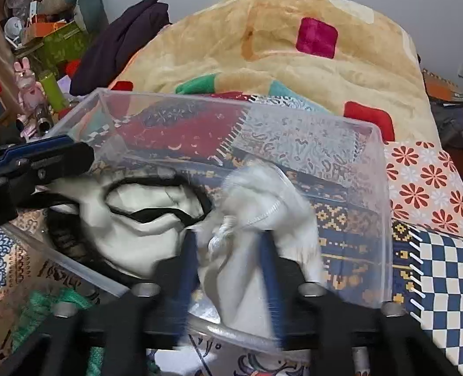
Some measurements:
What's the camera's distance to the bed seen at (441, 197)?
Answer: 10.4 in.
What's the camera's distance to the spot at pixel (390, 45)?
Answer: 18.5 in.
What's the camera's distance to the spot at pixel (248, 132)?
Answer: 8.6 in.
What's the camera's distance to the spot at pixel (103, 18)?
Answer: 52.4 in.
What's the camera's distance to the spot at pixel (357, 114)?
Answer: 15.4 in.
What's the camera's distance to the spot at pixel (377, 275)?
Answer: 4.3 in.
